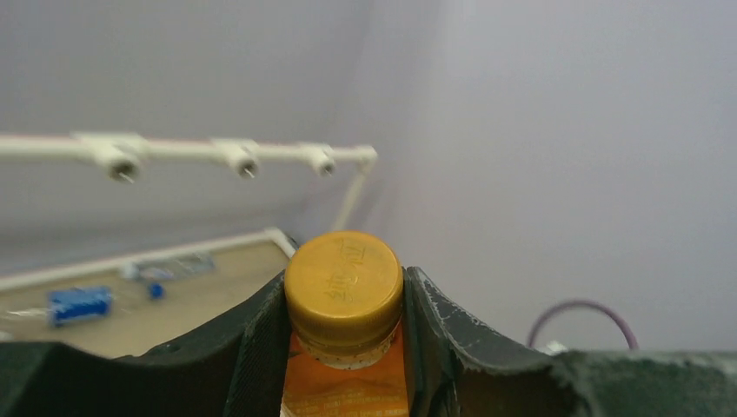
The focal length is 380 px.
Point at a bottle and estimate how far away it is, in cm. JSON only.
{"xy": [344, 284], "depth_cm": 11.4}
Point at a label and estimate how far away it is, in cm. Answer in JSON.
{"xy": [328, 391], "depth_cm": 12.1}
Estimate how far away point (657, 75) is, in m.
0.50
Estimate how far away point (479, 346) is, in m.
0.07
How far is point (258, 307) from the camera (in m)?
0.10
